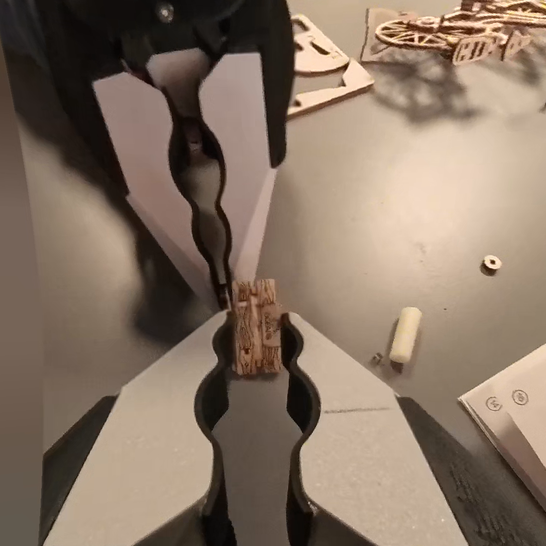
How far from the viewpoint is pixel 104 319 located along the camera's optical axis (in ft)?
0.63

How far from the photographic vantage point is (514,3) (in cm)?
36.0

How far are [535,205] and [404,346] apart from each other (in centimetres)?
14.3

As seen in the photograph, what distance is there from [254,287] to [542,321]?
6.32 inches

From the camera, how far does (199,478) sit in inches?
2.72

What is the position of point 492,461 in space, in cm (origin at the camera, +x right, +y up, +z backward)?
(9.6, -8.4, -17.2)

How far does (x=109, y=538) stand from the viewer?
58mm

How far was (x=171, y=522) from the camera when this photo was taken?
60mm

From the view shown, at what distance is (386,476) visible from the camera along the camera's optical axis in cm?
7.1

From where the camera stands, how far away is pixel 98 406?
0.288 feet

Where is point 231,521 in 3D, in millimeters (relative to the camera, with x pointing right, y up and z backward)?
(-17, -99, -147)

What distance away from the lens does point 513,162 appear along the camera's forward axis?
0.29 meters

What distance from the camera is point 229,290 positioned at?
18.2cm

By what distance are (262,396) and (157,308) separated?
0.07m

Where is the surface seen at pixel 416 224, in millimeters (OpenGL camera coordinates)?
(80, 23, -250)
